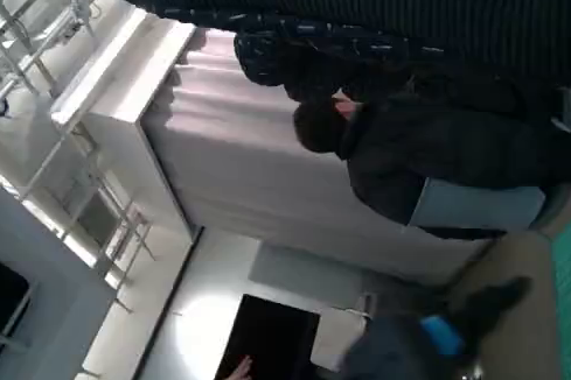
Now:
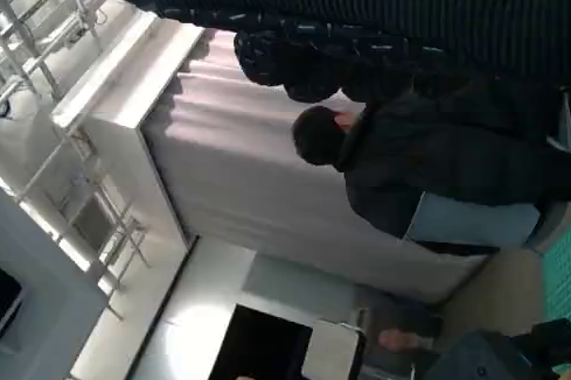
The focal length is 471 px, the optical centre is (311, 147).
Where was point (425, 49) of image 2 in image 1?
on the gripper
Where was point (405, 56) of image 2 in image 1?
on the gripper
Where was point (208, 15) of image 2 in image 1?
on the gripper
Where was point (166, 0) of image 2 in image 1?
on the gripper
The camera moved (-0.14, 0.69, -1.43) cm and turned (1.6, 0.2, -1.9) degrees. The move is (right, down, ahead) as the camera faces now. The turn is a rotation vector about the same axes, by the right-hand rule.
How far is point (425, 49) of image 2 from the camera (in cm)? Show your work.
Match in image 1: it moves with the camera, so can't triangulate
Estimated depth: about 6.4 cm
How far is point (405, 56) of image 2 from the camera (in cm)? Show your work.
Match in image 1: it moves with the camera, so can't triangulate
Estimated depth: about 6.7 cm
